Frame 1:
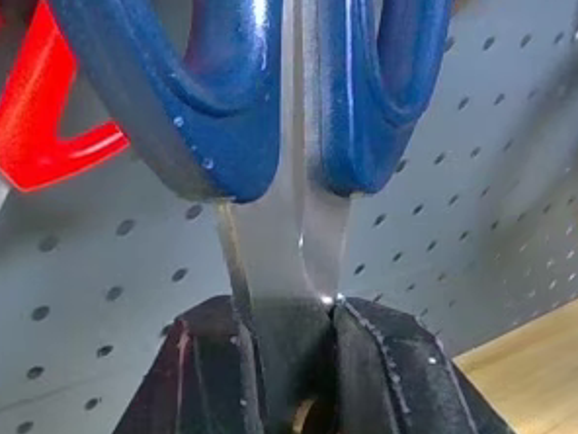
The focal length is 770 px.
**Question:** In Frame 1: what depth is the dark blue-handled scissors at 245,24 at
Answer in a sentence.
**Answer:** I'd say 8.3 centimeters.

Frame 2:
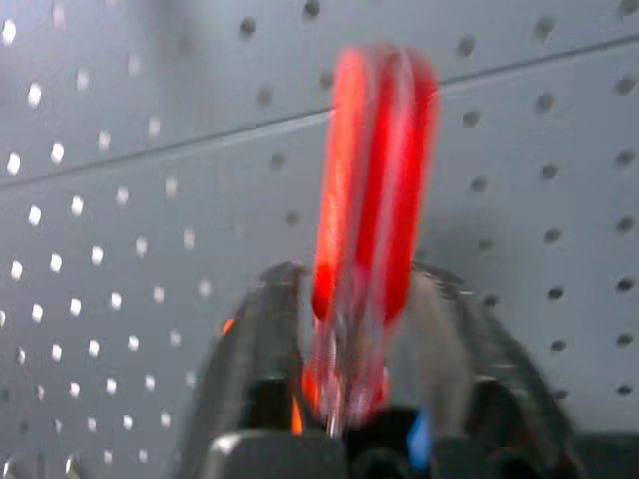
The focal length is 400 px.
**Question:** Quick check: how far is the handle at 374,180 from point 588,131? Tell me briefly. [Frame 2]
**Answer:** Around 9.7 centimeters, point to point.

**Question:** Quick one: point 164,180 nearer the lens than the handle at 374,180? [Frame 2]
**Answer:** no

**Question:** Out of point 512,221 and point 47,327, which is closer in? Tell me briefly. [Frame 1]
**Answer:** Point 47,327, by the look of it.

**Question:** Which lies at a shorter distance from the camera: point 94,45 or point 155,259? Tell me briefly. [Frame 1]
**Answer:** Closer: point 94,45

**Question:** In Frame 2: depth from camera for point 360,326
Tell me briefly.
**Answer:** Approximately 9.9 centimeters.

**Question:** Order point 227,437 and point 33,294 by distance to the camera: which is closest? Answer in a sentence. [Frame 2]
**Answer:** Point 227,437 is closest.

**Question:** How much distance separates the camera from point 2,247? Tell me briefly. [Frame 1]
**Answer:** Close to 19.2 centimeters.

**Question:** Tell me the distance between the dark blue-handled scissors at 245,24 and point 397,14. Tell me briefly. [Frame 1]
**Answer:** roughly 3.8 centimeters

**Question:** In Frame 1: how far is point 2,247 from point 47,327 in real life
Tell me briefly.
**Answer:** Somewhere around 3.5 centimeters.

